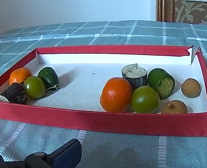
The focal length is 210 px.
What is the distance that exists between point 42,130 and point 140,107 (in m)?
0.124

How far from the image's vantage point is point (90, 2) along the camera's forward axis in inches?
35.95

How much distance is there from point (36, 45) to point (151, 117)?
1.481ft

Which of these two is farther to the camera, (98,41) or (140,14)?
(140,14)

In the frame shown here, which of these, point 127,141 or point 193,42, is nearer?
point 127,141

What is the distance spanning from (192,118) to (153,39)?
1.111 feet

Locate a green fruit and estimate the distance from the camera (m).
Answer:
(35, 87), 0.292 m

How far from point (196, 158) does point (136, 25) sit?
508mm

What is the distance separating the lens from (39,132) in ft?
0.800

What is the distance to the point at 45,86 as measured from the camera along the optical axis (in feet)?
1.021

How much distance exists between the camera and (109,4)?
91.4 cm

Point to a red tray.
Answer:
[98,122]

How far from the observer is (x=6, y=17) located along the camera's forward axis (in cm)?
93.8

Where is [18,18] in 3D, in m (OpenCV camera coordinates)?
(-0.439, -0.324, 0.946)

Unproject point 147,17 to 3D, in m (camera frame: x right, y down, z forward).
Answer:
(0.202, -0.320, 0.936)

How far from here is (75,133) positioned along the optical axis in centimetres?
23.5

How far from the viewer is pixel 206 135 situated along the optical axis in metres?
0.198

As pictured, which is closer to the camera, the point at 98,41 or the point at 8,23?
the point at 98,41

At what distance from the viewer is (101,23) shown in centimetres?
67.7
